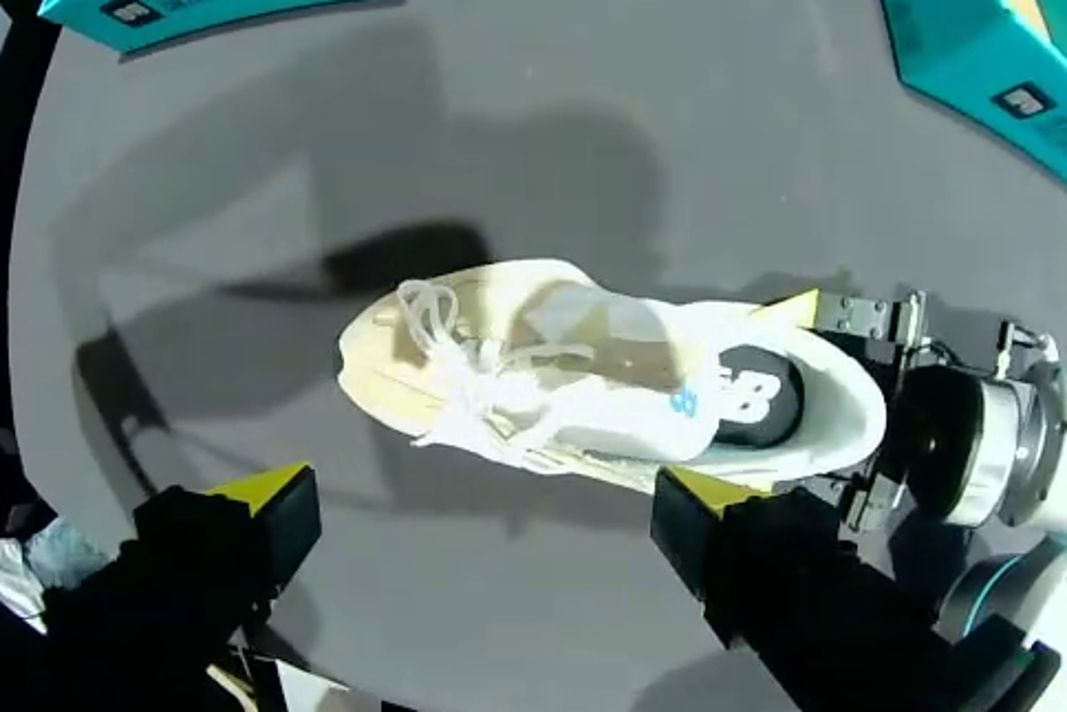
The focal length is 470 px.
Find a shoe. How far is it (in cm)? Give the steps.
Pixel: (539, 371)
Edges: (590, 478), (631, 297)
Size in the image = sqrt((631 - 590)**2 + (478 - 297)**2) = 186 px
Actual size ~ 8.4 cm
Distance = focal length * actual size / size in the image = 470 * 8.4 / 186 = 21.2 cm
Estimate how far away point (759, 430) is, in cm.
22.5
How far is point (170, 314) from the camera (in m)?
0.329
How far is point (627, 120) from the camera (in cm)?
27.5
